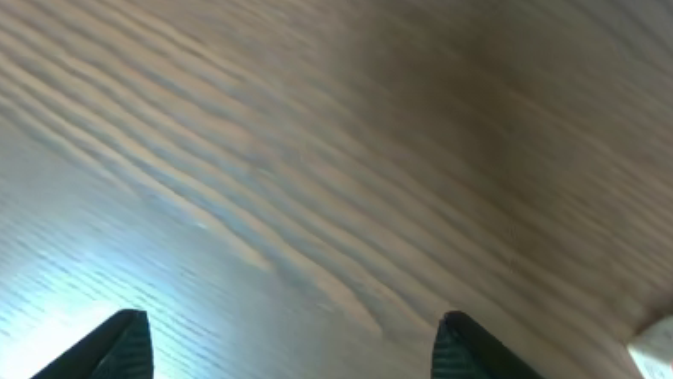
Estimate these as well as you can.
In camera coordinates, the point at (x=57, y=323) has a depth of 256 mm.
Measured from the camera, the point at (x=501, y=229) is 287 mm away.
The camera is separated from the point at (x=458, y=198) by 284 mm.
The depth at the point at (x=21, y=98) is 250 mm.
